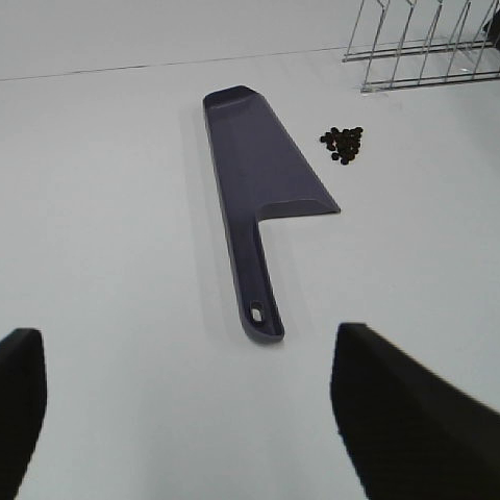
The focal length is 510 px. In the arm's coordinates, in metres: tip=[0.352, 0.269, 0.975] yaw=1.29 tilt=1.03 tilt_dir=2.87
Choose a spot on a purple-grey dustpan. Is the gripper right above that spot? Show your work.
Purple-grey dustpan: pixel (256, 156)
Spot straight below the gripper: below the image
Gap right in the image: about 0.079 m
Gap up in the image: about 0.351 m
Image right, in the arm's axes = (cos(yaw), sin(yaw)) = (cos(1.29), sin(1.29)) = (0.277, 0.961)
Image up, in the arm's axes = (-sin(yaw), cos(yaw)) = (-0.961, 0.277)
Move = gap right * image right + gap up * image up = 0.079 * (0.277, 0.961) + 0.351 * (-0.961, 0.277) = (-0.315, 0.173) m
Target = tip + move = (0.352, 0.269) + (-0.315, 0.173) = (0.037, 0.442) m
Distance to move = sqrt((-0.315)^2 + 0.173^2) = 0.359 m
Lined up (within 0.02 m)? 0.359 >= 0.02, so no
